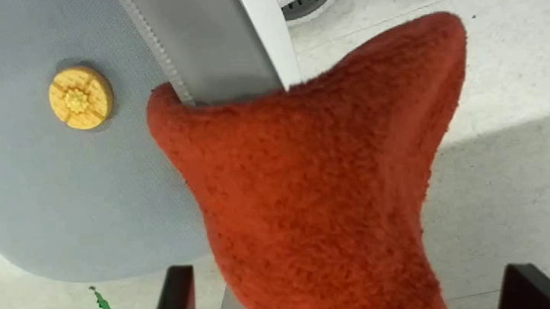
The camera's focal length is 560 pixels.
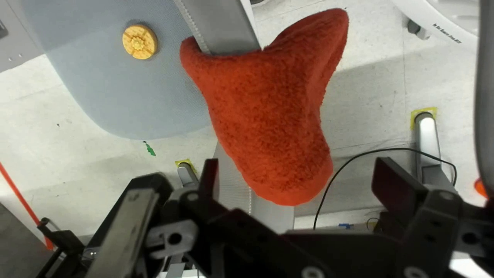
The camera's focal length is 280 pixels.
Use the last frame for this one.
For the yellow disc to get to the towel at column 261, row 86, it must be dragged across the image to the right.
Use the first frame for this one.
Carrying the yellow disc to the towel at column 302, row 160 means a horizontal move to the right in the frame.
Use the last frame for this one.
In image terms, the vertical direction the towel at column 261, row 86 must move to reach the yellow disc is up.
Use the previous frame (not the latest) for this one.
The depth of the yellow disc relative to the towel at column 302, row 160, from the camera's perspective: farther.
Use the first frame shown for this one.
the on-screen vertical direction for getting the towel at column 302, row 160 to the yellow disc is up
